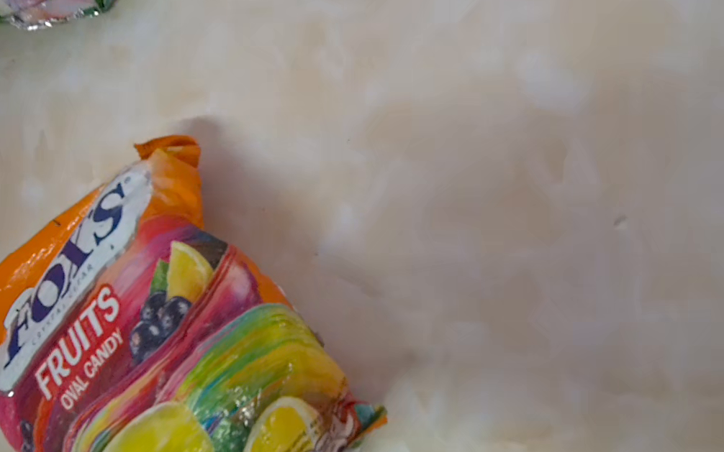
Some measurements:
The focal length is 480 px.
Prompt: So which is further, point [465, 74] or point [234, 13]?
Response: Point [234, 13]

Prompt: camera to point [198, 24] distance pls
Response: 208mm

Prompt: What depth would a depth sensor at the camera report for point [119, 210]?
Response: 168mm

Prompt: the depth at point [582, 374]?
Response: 144mm

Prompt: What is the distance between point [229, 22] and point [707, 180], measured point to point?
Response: 182mm

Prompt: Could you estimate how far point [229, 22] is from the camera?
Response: 203mm

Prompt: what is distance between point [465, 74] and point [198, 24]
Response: 117mm

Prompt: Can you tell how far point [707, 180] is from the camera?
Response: 138mm

